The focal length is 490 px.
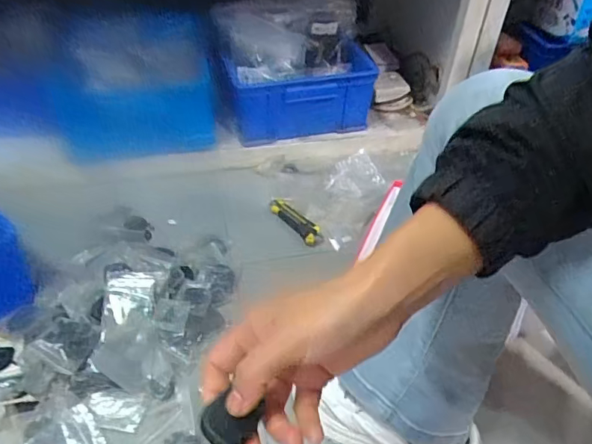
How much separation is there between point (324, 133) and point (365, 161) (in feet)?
0.375

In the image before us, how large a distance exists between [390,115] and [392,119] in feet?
0.039

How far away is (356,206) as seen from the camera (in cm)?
96.5

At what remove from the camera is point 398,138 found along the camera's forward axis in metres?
1.107

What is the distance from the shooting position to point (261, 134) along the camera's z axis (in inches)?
41.24

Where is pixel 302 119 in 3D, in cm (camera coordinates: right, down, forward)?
(1.4, -21.9, 103.8)

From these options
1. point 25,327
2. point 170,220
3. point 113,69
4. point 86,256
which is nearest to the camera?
point 25,327

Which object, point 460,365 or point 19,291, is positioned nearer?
point 460,365

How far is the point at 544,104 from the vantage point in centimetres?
28.6

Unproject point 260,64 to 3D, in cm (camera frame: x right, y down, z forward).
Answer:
(-7.1, -31.3, 97.0)

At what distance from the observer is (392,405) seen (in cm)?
51.8

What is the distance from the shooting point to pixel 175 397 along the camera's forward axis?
654 millimetres

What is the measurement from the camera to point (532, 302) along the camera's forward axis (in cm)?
37.2

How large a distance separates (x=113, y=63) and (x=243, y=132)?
12.58 inches

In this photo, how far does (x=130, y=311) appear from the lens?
0.694 meters

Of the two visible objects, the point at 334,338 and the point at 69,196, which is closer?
the point at 334,338

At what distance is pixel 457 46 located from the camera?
3.327 ft

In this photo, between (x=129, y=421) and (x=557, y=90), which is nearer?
(x=557, y=90)

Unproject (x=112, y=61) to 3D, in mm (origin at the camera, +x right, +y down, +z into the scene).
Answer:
(-393, -343, 1045)

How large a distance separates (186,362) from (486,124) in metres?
0.536

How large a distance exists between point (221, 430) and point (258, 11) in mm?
862

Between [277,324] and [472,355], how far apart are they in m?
0.261

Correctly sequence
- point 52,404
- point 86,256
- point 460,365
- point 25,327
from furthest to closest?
point 86,256 > point 25,327 > point 52,404 > point 460,365
